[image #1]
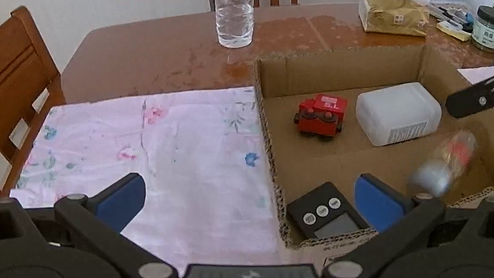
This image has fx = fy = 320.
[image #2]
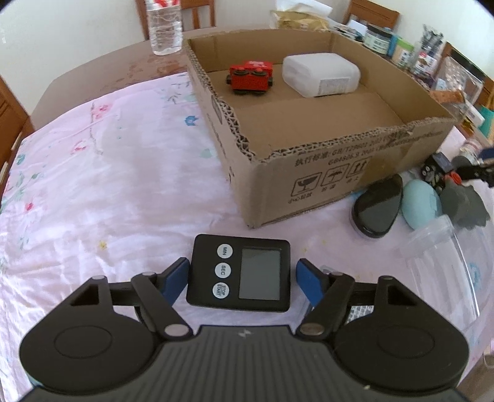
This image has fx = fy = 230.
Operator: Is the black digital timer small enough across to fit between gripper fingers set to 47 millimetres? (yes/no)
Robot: No.
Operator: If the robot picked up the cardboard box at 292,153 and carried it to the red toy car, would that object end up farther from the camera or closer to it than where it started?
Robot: Farther.
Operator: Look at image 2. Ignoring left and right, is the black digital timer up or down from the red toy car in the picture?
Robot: Down.
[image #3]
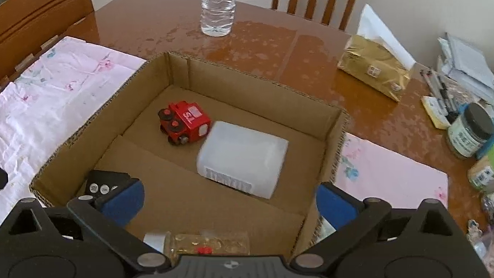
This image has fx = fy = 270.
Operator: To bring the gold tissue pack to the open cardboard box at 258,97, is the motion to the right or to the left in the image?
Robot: Left.
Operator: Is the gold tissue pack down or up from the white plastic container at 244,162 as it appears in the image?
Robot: Up.
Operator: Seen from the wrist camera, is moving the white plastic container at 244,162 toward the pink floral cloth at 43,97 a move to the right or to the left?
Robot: Left.
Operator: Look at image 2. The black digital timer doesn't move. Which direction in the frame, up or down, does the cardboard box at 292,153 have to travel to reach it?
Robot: Down.
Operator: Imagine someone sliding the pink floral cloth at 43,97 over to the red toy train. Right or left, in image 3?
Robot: Right.
